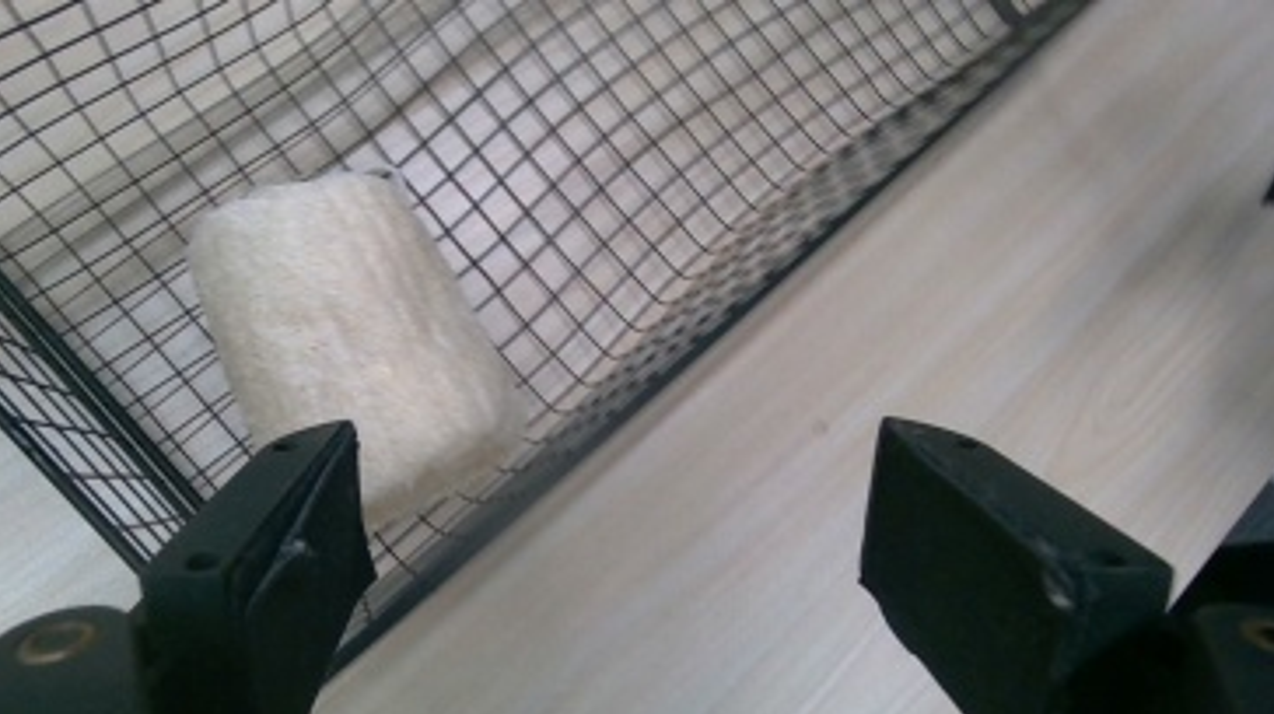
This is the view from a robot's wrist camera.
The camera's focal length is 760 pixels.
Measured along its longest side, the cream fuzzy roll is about 81 mm.
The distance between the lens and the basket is 261 mm.
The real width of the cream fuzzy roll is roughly 57 mm.
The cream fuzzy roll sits 167 mm from the camera.
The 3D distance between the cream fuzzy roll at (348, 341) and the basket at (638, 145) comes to 144 mm.
